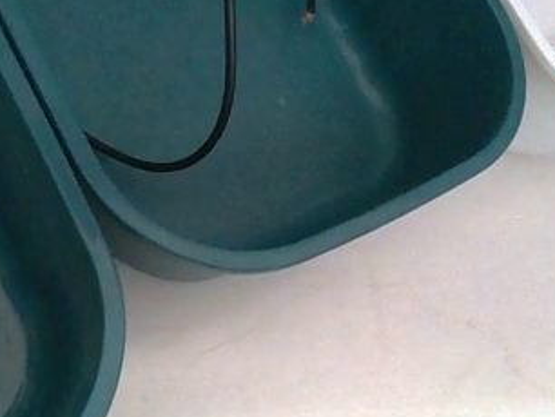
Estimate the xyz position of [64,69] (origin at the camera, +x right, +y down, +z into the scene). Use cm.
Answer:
(-7.7, -5.0, 25.3)

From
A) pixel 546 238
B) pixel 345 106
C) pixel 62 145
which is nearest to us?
pixel 62 145

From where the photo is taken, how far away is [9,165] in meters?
0.195

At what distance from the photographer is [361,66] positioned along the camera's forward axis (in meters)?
0.302

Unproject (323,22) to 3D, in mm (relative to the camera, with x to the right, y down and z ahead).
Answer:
(19, -78, 305)

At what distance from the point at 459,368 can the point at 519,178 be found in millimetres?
94

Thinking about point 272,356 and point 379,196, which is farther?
point 379,196

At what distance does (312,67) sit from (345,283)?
89mm

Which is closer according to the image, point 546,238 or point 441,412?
point 441,412

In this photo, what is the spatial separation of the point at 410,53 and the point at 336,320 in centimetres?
10.8

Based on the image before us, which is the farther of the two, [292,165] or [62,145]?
[292,165]

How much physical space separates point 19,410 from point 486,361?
0.178 metres

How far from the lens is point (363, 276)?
0.277 m

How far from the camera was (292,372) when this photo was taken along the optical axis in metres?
0.253

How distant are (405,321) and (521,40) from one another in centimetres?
11.0

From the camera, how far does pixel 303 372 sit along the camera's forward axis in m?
0.255

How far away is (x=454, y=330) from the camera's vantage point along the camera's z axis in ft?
0.938

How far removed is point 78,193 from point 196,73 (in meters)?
0.112

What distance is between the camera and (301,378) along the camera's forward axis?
9.99 inches

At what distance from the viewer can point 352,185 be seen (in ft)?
0.933

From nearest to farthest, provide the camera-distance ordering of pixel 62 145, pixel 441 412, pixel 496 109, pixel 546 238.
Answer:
pixel 62 145
pixel 496 109
pixel 441 412
pixel 546 238

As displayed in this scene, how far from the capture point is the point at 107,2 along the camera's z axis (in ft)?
0.881

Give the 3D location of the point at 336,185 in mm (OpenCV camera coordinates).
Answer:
(22, -9, 282)
